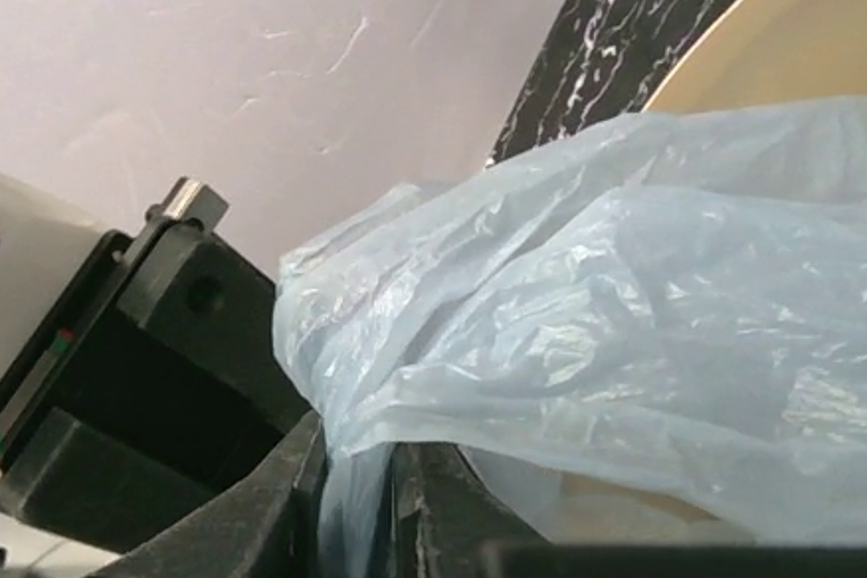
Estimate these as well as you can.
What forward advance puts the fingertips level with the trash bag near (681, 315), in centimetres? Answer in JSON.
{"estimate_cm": 1.0}
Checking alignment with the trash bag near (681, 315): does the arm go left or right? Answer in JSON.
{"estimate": "right"}
